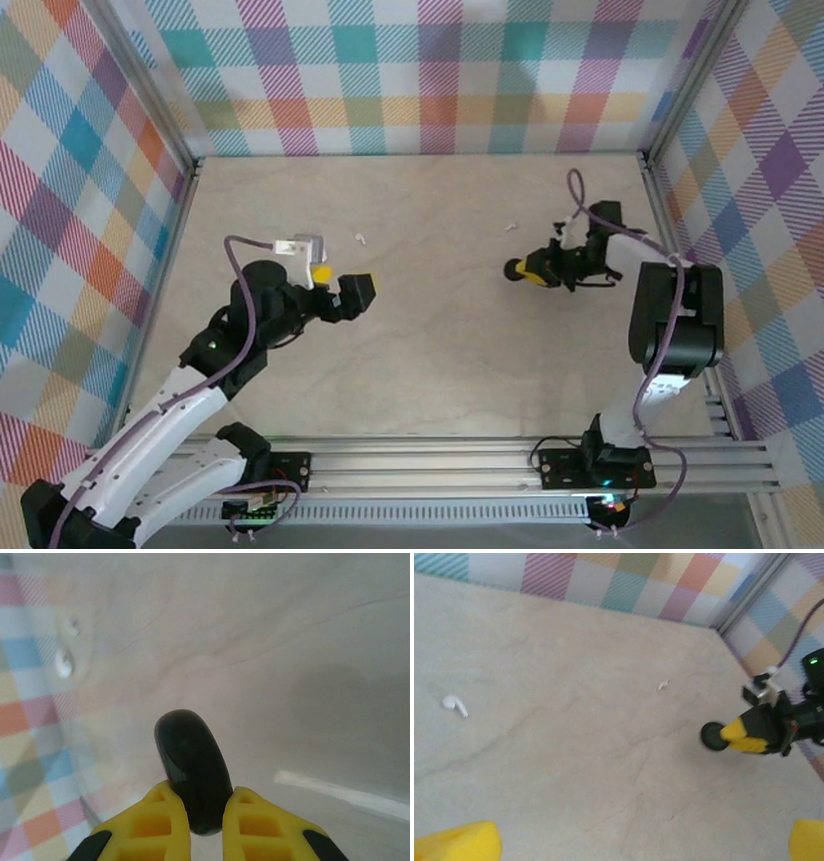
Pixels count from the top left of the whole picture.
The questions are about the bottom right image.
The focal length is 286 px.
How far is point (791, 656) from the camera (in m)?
0.762
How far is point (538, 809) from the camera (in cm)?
32.0
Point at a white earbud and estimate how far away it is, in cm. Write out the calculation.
Pixel: (454, 704)
Edges: (444, 698), (467, 711)
Size in the image = sqrt((467 - 444)**2 + (711 - 698)**2) = 26 px
Physical size ~ 3.0 cm
Depth = focal length * physical size / size in the image = 286 * 3.0 / 26 = 33.0 cm
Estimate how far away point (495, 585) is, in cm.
51.4
